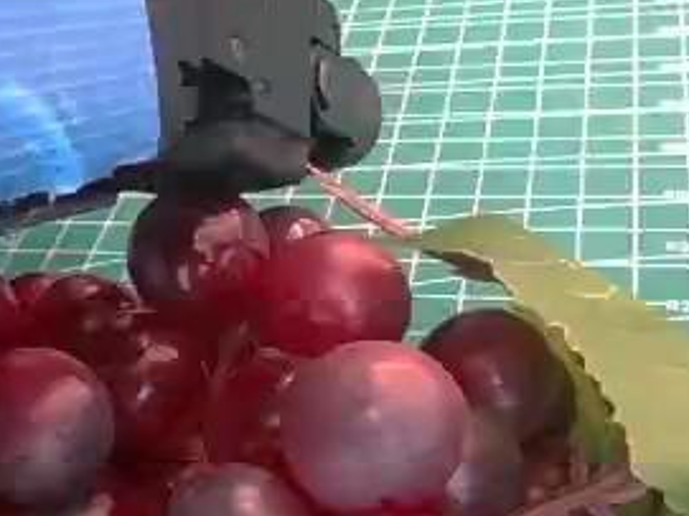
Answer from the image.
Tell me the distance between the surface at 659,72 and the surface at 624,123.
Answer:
0.020 metres
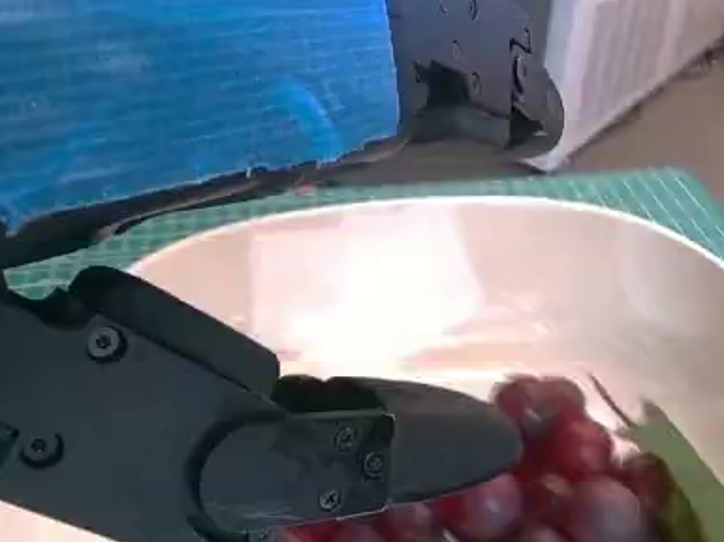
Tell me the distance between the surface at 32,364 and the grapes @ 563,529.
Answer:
0.141 metres
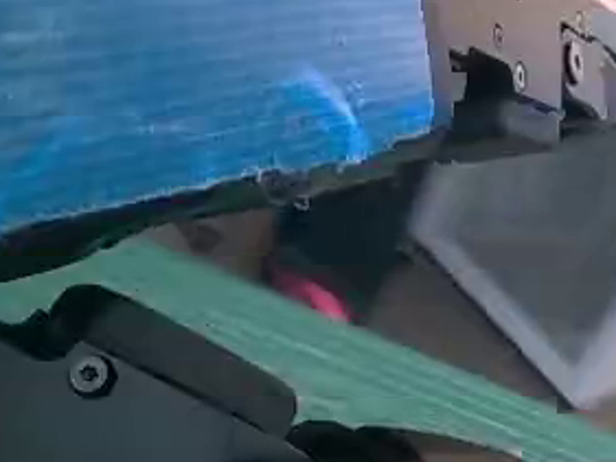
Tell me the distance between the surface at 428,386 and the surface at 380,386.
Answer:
0.027 metres
